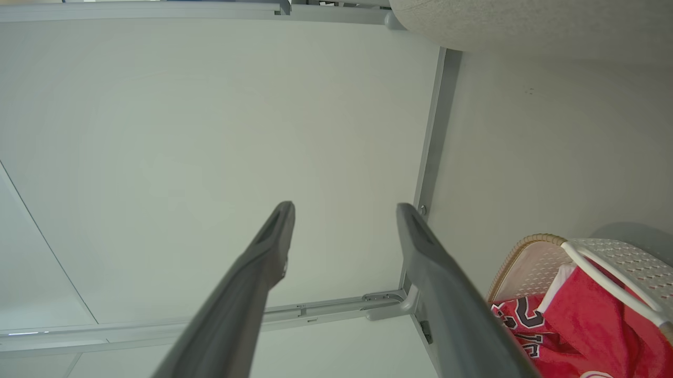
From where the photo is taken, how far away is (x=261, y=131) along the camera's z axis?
2.194 feet

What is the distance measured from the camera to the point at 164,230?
2.445 ft

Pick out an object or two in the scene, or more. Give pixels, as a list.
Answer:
- clothing [583, 315]

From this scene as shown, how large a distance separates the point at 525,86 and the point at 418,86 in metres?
0.245

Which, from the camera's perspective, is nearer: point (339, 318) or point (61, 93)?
point (61, 93)

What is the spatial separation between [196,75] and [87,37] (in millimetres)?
238

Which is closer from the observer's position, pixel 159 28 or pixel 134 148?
pixel 159 28

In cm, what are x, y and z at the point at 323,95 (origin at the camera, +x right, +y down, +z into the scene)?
(-3.3, -23.4, 65.2)

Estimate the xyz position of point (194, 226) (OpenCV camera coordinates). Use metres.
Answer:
(-0.416, 0.114, 0.751)

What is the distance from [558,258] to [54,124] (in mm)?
1051

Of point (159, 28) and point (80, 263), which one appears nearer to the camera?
point (159, 28)

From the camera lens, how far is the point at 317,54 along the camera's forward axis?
60.6 cm

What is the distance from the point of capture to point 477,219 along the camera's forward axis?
666mm

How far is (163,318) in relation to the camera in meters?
0.873

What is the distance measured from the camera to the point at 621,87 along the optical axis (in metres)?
0.333

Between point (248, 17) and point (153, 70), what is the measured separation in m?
0.251

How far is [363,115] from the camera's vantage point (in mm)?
688

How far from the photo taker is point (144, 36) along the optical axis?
542 millimetres
